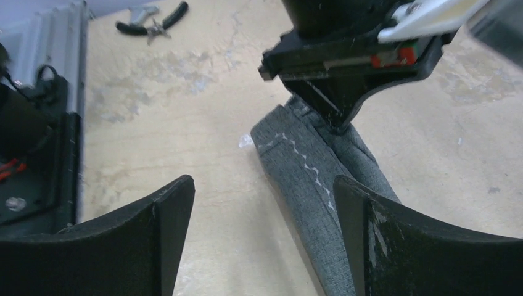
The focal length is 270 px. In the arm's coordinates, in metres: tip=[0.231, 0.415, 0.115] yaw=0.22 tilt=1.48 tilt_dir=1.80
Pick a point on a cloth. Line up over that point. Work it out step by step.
Cloth: at (308, 155)
Going straight down, the gripper lands at: (278, 233)
Offset right in the picture ~ 0.030 m
Offset up in the picture ~ 0.055 m
Picture right, in the arm's axes = (cos(yaw), sin(yaw)) = (cos(0.22), sin(0.22)) = (0.976, 0.218)
Picture up, in the arm's axes = (-sin(yaw), cos(yaw)) = (-0.218, 0.976)
Move = offset right * picture right + offset up * picture up = 0.030 * (0.976, 0.218) + 0.055 * (-0.218, 0.976) = (0.017, 0.060) m
New position = tip + move = (0.231, 0.415) + (0.017, 0.060) = (0.248, 0.475) m
Distance to move = sqrt(0.017**2 + 0.060**2) = 0.062 m
Lined up to begin with (within 0.02 m)? 0.062 >= 0.02, so no
